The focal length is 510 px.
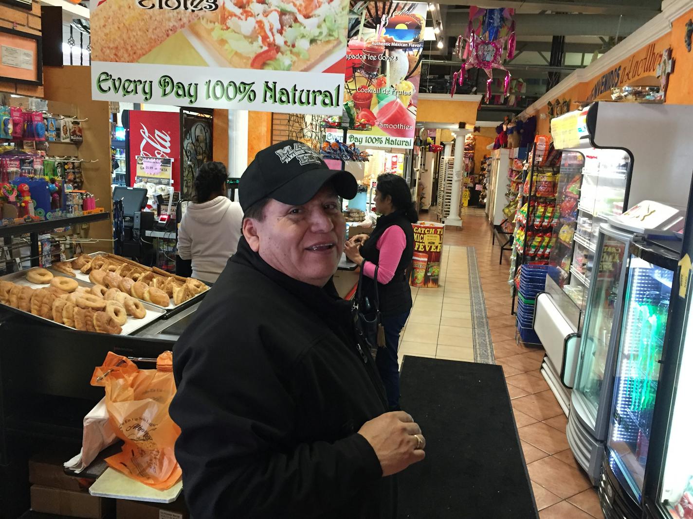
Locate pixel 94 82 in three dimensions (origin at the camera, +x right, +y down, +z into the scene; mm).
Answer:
(-1318, -927, 2660)

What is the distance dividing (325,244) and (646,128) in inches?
133

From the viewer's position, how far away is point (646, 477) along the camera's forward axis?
197 cm

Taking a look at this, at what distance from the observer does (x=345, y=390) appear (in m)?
1.13

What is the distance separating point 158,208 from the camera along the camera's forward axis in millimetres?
7051

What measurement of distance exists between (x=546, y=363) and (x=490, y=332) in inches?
49.2

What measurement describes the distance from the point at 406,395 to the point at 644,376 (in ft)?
6.54

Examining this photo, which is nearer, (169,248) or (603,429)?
(603,429)

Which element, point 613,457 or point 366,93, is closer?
point 613,457

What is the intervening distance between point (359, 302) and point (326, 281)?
2.32 m

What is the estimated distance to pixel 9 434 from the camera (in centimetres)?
249

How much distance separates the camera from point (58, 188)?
306 centimetres

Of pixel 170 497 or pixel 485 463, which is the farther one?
pixel 485 463

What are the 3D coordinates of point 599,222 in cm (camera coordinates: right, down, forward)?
(212, -31, 425)

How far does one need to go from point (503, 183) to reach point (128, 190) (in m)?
11.6

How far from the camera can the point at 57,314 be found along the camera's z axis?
2523mm

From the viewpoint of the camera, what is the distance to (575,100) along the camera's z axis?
342 inches

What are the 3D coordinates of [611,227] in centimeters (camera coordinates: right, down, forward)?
(169, -21, 324)

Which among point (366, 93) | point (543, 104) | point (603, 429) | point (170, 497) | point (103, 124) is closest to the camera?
point (170, 497)

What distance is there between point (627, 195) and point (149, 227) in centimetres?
531

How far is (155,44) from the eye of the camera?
2602 mm

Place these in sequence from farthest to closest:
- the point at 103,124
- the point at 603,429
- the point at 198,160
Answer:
the point at 198,160
the point at 103,124
the point at 603,429

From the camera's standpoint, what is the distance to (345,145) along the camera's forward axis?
6.01 meters
